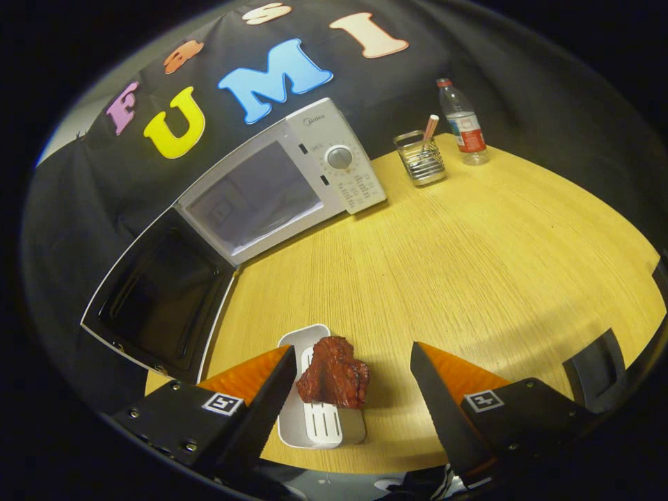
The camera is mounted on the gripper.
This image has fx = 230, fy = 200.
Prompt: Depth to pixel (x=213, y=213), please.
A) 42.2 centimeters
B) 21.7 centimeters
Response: A

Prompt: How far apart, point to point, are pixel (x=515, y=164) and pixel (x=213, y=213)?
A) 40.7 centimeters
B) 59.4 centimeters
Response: B

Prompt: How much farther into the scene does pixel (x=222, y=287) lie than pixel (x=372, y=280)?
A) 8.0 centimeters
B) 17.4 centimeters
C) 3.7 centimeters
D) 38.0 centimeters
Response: B

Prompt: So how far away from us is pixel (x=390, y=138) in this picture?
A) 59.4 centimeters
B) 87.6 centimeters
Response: A

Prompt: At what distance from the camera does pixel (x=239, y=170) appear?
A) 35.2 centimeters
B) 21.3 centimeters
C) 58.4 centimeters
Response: A

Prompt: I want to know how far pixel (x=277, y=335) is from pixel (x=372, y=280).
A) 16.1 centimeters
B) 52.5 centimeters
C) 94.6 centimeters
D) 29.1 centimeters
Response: A

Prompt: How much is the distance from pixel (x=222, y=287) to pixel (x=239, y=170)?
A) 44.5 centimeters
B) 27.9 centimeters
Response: B

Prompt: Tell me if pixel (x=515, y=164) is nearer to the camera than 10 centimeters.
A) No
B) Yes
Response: A

